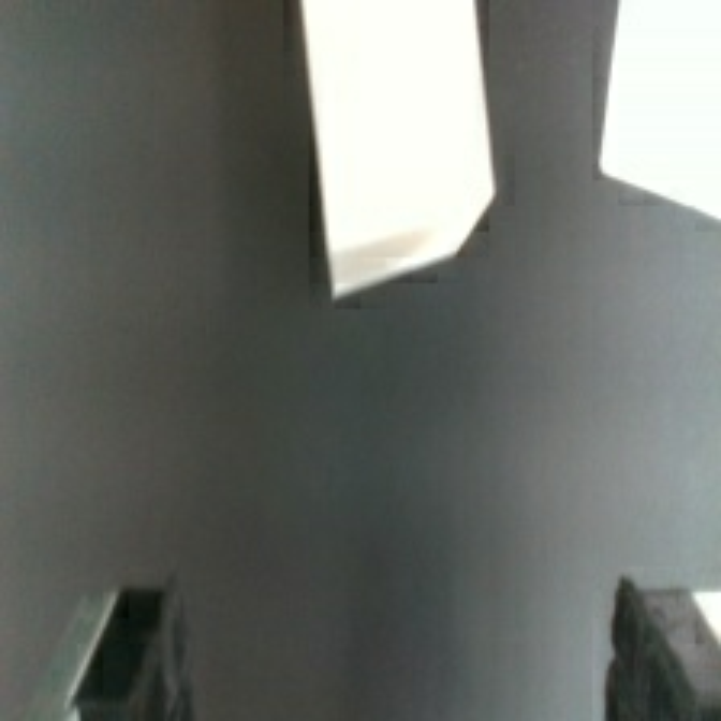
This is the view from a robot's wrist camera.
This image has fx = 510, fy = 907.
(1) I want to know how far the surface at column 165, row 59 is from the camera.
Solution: 0.125m
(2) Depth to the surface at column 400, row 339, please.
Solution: 0.123m
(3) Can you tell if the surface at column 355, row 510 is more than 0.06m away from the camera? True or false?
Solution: true
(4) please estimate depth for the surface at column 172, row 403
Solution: 0.121m
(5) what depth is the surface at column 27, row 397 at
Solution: 0.120m
